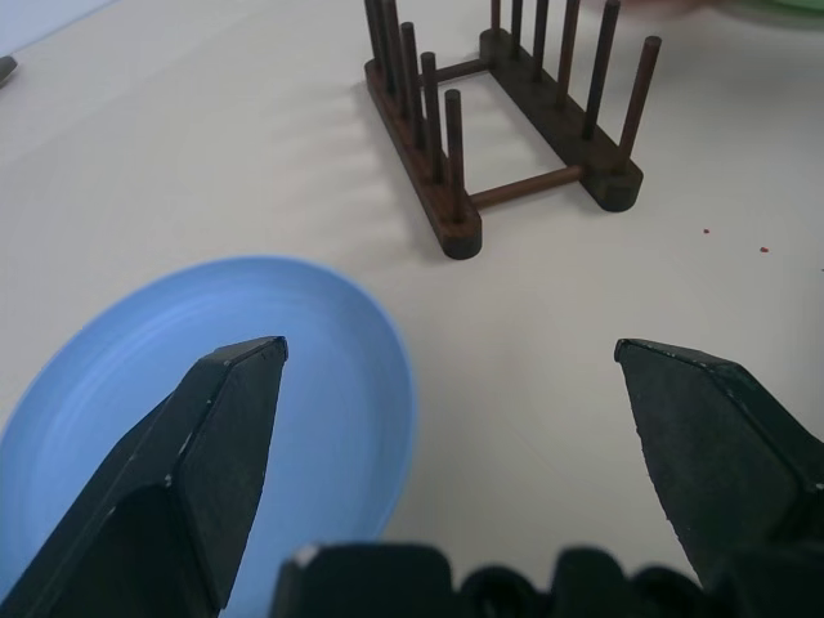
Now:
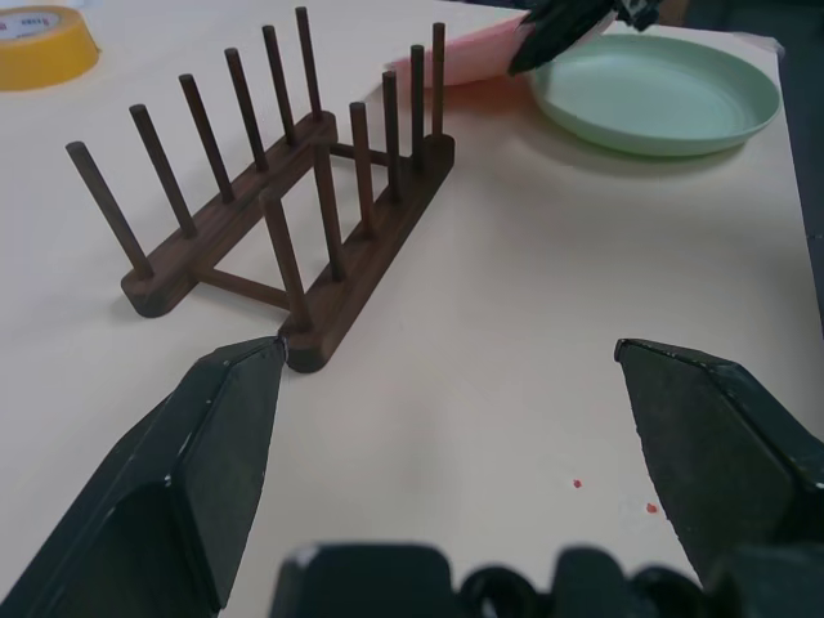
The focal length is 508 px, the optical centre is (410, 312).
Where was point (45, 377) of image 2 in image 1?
[315, 149]
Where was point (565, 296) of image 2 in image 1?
[718, 120]
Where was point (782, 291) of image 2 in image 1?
out of view
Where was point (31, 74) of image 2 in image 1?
out of view
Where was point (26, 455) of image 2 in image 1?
[311, 190]
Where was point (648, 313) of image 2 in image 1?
[793, 135]
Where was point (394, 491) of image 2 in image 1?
[565, 226]
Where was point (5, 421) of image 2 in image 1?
[295, 172]
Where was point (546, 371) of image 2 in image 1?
[692, 168]
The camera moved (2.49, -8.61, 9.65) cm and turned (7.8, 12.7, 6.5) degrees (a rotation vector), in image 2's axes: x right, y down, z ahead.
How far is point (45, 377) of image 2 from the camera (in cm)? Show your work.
Match in image 1: (315, 149)
Lens distortion: small
Corrected for the turn = (315, 149) rotated by (-7.8, -12.7, -6.5) degrees = (182, 232)
Disparity in y = 232 − 377 = -145 px
Pixels from centre = 232 − 312 = -80 px
Depth = (focal length × move down − pixels from centre × move ahead) / disparity = (508 × (-8.61) − (-80) × 9.65) / (-145) = (-4373.88 − (-772)) / (-145) = -3601.88 / (-145) = 24.8 cm
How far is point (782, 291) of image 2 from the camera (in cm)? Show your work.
Match in image 1: out of view, so can't triangulate
Depth by eye ≈ 27.1 cm
